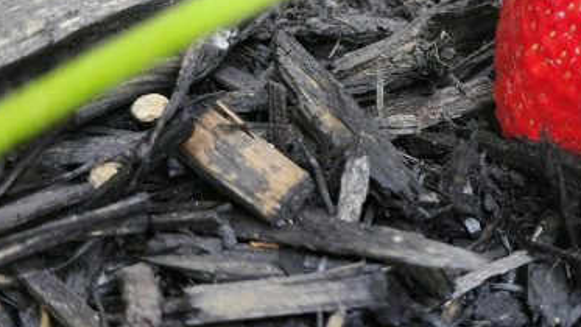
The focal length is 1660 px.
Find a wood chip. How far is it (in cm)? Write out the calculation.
Pixel: (363, 242)
Edges: (235, 223), (485, 260)
Size in the image = sqrt((485 - 235)^2 + (260 - 223)^2) = 253 px
True size: about 3.8 cm
Distance from the camera = focal length * true size / size in the image = 1660 * 3.8 / 253 = 24.9 cm
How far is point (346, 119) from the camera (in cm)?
26.8
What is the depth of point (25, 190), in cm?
24.8
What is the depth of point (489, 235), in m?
0.26
